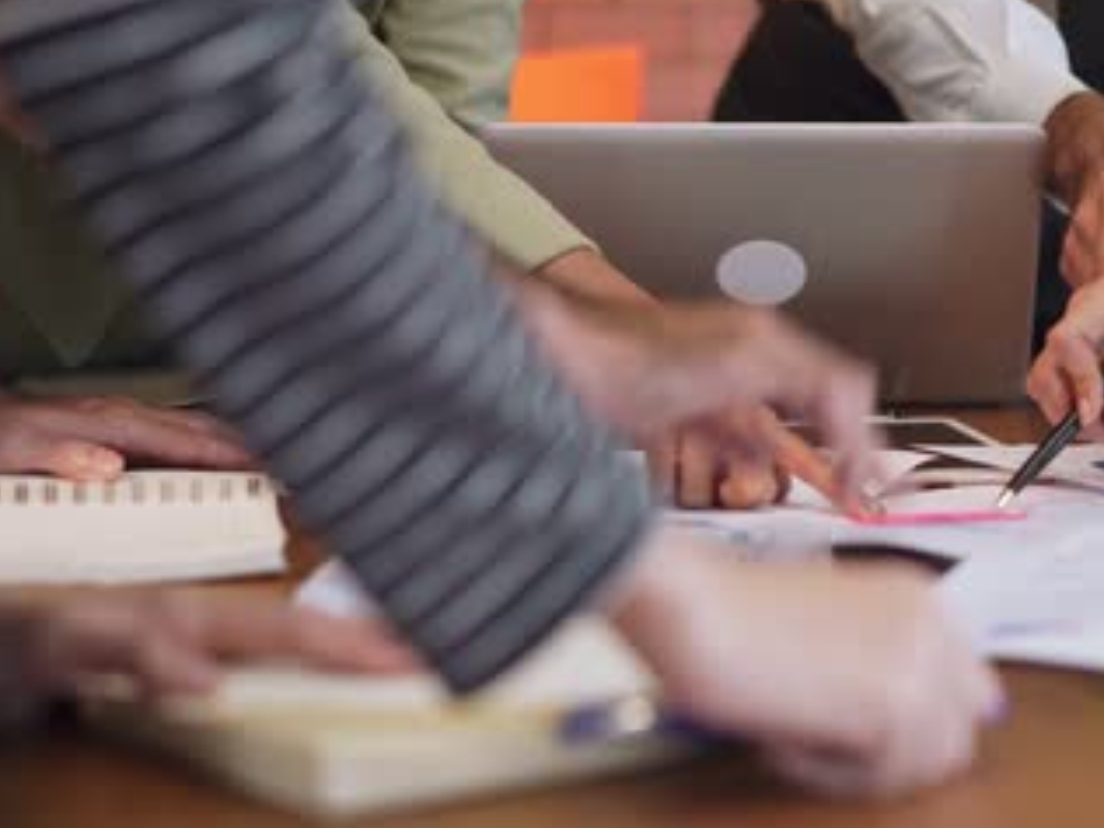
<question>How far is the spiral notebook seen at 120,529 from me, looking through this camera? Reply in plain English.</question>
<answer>4.8 feet, roughly.</answer>
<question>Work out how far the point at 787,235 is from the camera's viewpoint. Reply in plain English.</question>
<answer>The depth is 6.1 feet.</answer>
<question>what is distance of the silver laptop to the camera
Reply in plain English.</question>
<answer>Approximately 6.1 feet.</answer>
